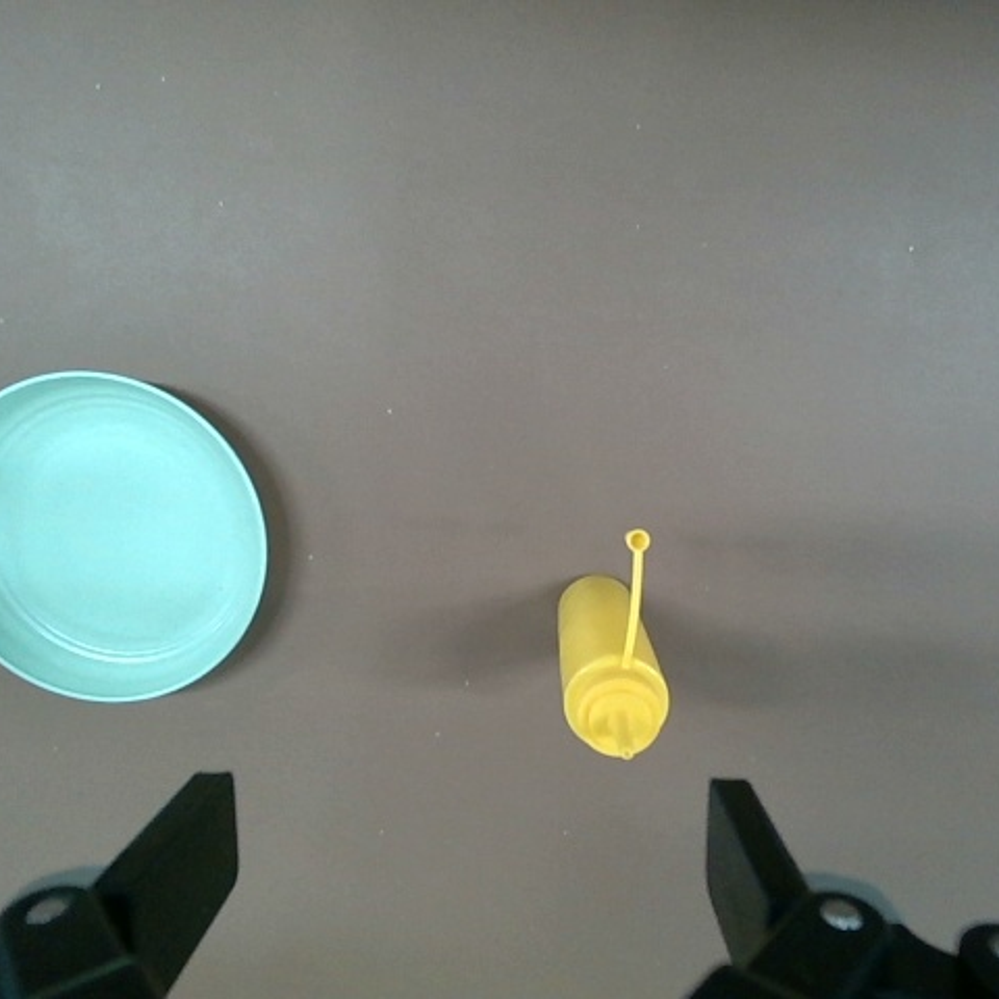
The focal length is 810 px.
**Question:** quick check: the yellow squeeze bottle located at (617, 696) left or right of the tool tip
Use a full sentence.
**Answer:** The side of the gripper that the yellow squeeze bottle located at (617, 696) is on is the right.

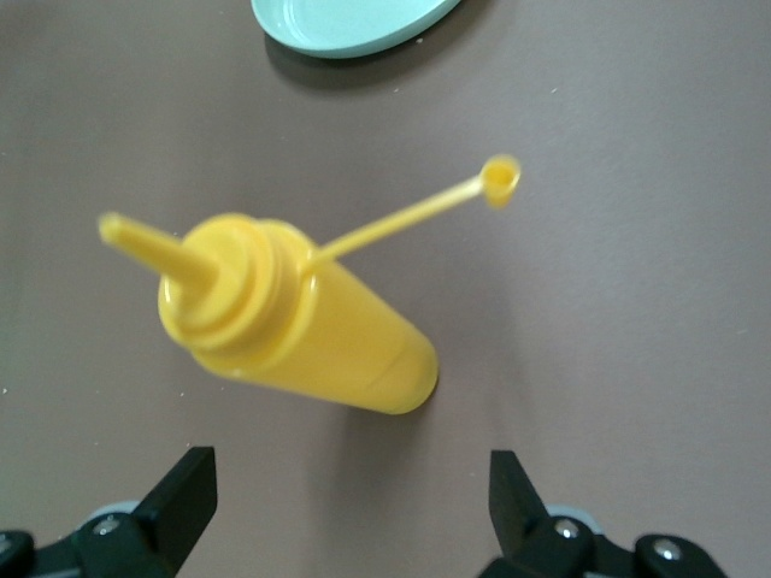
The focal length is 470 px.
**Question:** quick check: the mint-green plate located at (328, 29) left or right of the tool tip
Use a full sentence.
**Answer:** The side of the gripper that the mint-green plate located at (328, 29) is on is the left.

